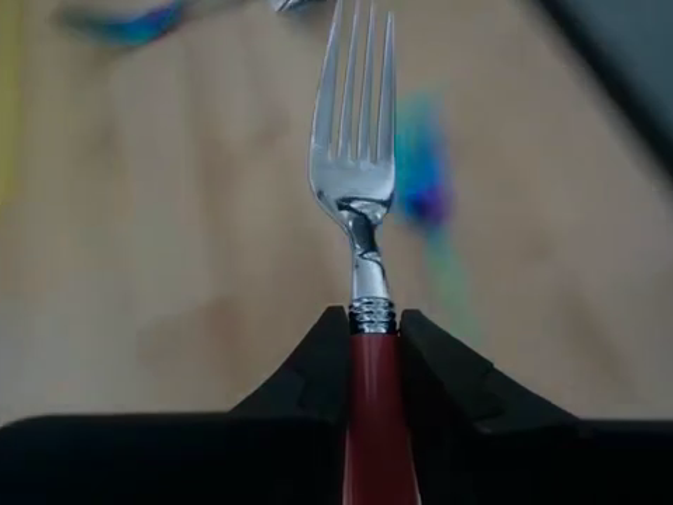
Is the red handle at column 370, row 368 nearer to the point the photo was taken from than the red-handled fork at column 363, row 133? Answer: yes
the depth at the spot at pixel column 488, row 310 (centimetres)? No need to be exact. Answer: 19 centimetres
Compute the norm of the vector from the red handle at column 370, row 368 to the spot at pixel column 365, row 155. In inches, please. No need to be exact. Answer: 2 inches
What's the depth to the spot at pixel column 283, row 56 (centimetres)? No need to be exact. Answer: 27 centimetres
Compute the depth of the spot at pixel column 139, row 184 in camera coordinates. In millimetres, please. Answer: 242 millimetres
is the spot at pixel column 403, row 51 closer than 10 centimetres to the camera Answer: no
